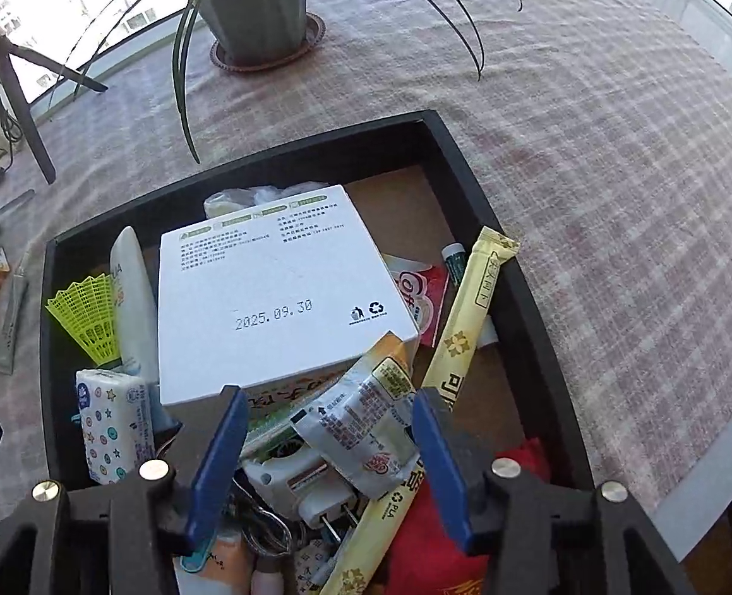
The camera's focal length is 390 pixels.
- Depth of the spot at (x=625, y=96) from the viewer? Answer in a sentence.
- The camera is separated from the spot at (x=625, y=96) by 13 inches.
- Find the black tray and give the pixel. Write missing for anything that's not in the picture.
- (x=460, y=169)
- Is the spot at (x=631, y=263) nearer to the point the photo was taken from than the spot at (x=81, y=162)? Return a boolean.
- true
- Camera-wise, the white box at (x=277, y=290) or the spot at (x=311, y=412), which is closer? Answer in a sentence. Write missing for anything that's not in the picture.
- Checking the white box at (x=277, y=290) against the spot at (x=311, y=412), the one with less depth is the spot at (x=311, y=412).
